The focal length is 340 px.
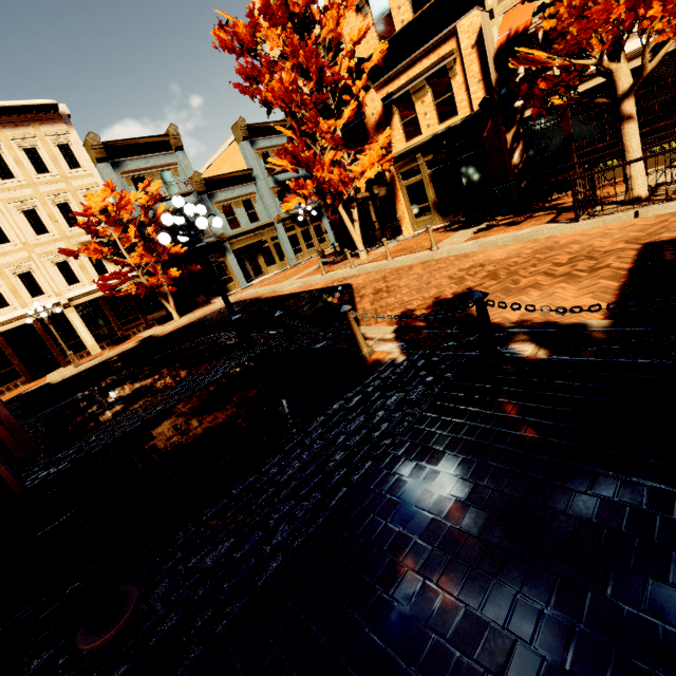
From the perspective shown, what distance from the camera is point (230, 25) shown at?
12.1m

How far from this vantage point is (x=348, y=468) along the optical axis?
10.1 ft

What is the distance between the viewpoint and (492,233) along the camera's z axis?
34.7 ft

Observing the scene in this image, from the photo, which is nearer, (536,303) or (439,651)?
(439,651)

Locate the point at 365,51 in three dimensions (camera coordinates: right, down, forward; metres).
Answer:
(1.29, -13.21, 15.57)

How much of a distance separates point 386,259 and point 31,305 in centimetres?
1965

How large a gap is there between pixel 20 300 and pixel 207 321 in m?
10.9

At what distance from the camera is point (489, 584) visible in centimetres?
185

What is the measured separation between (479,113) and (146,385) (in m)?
15.3

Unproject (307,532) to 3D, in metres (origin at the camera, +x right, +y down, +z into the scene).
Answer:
(-0.23, 1.48, 2.57)

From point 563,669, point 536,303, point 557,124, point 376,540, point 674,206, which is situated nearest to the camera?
point 563,669

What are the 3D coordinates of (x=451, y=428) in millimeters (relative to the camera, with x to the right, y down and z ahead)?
(1041, 828, 3098)

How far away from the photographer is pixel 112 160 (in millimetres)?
20812

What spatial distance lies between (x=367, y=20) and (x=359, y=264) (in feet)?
35.3

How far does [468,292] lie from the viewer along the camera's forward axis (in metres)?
6.76

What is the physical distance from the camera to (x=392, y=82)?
1543cm

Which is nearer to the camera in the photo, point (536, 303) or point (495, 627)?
point (495, 627)

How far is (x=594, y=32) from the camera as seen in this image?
20.5 feet

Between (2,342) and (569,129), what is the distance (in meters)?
27.9

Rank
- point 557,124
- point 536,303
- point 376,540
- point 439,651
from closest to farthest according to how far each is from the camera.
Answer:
point 439,651, point 376,540, point 536,303, point 557,124

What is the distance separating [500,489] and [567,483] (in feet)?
1.36

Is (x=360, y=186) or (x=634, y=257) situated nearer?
(x=634, y=257)

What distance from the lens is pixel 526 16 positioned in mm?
11070
